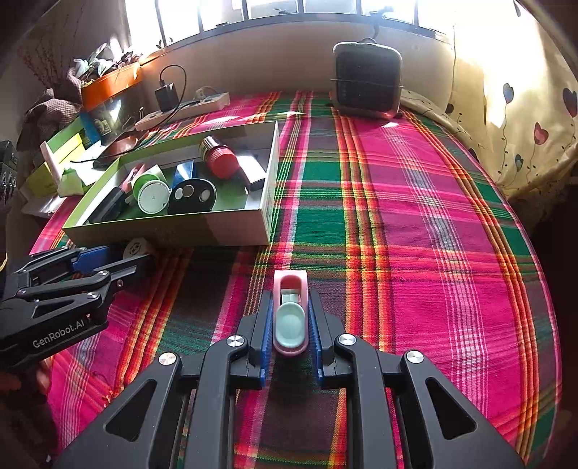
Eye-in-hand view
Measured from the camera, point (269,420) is 3.4 in away.
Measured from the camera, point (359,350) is 2.8 in away.
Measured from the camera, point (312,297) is 4.3 in away.
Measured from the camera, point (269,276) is 5.6 in away.
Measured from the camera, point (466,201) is 6.8 in away.
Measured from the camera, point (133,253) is 5.6 in away.
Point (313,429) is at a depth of 3.2 in.
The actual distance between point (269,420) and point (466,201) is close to 10.0 in.
